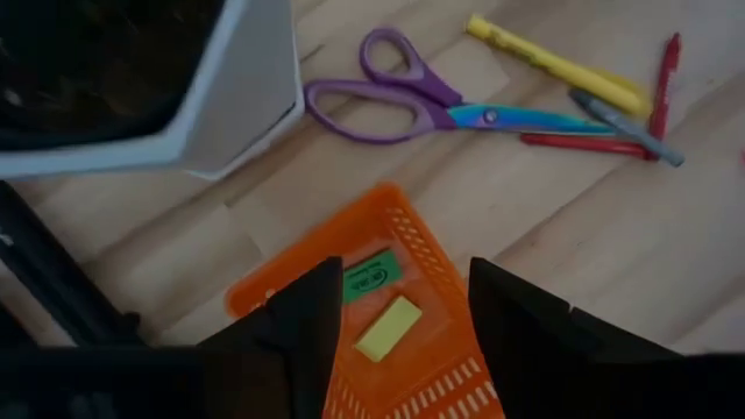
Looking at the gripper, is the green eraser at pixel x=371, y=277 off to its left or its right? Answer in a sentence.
For alignment with the green eraser at pixel x=371, y=277, the direction of travel is left.
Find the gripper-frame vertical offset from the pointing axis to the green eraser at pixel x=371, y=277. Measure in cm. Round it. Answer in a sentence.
The up/down move of the end effector in its own frame that lines it up with the green eraser at pixel x=371, y=277 is 7 centimeters down.
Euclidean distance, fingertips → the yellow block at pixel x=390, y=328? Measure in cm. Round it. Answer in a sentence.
The yellow block at pixel x=390, y=328 is located 16 centimeters from the end effector's fingertips.
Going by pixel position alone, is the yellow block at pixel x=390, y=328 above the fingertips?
No.
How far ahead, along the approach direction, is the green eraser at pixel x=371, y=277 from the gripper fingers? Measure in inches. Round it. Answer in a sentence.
The along-axis distance from the fingertips to the green eraser at pixel x=371, y=277 works out to 5 inches.
